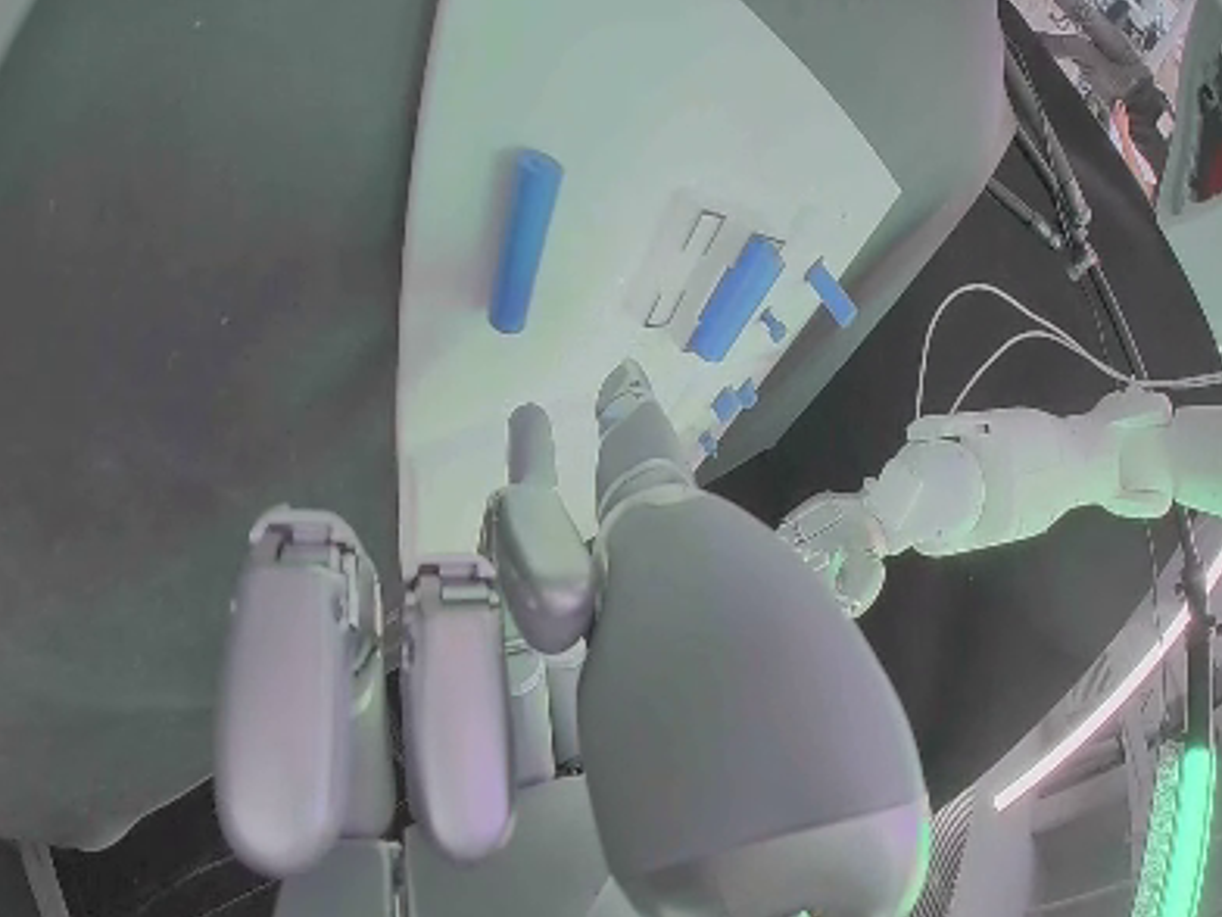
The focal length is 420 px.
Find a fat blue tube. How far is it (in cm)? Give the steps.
Pixel: (534, 194)
Endpoints: (509, 333), (541, 155)
Span in pixels = sqrt((541 - 509)^2 + (333 - 155)^2) = 181 px
True span ≈ 4.6 cm
Depth = focal length * true span / span in pixels = 420 * 4.6 / 181 = 10.7 cm
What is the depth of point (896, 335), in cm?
61.2
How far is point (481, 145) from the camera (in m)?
0.09
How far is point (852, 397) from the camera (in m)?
0.69
